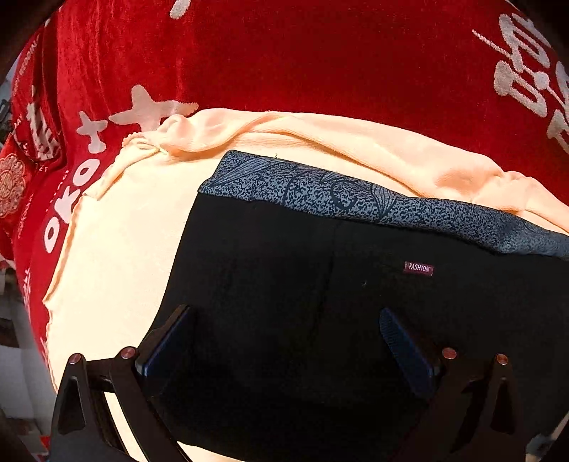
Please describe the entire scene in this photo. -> A black garment with a blue patterned band along its upper edge lies on a peach cloth, with a small label stitched to the garment. Beneath and behind the cloth is a red fabric decorated with pale lettering and shapes. Two dark gripper fingers with blue pads extend into the view from the bottom.
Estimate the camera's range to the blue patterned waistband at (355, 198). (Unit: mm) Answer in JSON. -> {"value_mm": 121}
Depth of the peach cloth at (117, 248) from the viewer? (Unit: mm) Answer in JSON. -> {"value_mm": 171}
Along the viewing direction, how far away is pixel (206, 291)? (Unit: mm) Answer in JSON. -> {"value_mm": 117}
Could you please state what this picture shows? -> The picture shows a gripper positioned over a black garment that is spread out on a peach cloth atop a red fabric.
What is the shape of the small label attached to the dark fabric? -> The label is rectangular.
